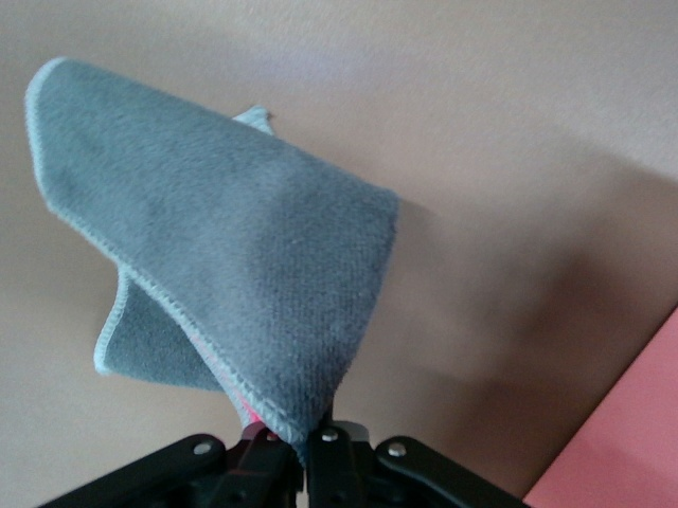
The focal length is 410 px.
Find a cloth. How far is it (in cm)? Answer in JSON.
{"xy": [213, 275], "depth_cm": 13.7}
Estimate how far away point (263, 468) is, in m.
0.101
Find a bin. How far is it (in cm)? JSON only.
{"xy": [625, 446], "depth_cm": 17.3}
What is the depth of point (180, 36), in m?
0.157
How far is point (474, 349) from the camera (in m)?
0.193
